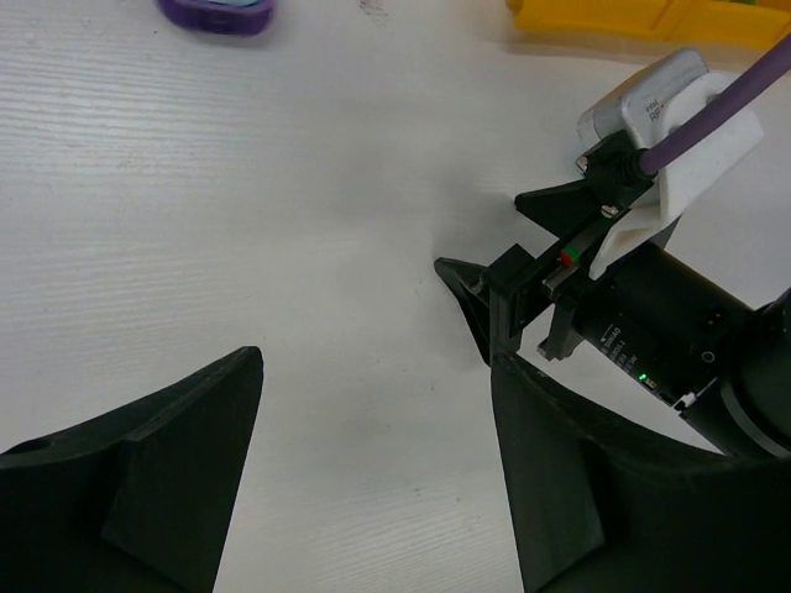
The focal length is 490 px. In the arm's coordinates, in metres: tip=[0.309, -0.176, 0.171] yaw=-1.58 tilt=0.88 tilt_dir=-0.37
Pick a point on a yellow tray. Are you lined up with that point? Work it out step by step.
Yellow tray: at (759, 24)
Going straight down, the gripper lands at: (284, 314)
Error right in the image ≈ 0.331 m
Error up in the image ≈ 0.203 m
Image right, in the arm's axes = (cos(yaw), sin(yaw)) = (cos(-1.58), sin(-1.58)) = (-0.009, -1.000)
Image up, in the arm's axes = (-sin(yaw), cos(yaw)) = (1.000, -0.009)
Move = error right × image right + error up × image up = 0.331 × (-0.009, -1.000) + 0.203 × (1.000, -0.009) = (0.200, -0.333) m
Goal = tip + move = (0.309, -0.176) + (0.200, -0.333) = (0.509, -0.509) m
Length of the move = √(0.200² + (-0.333)²) = 0.388 m
Lined up (within 0.02 m)? 0.388 ≥ 0.02, so no
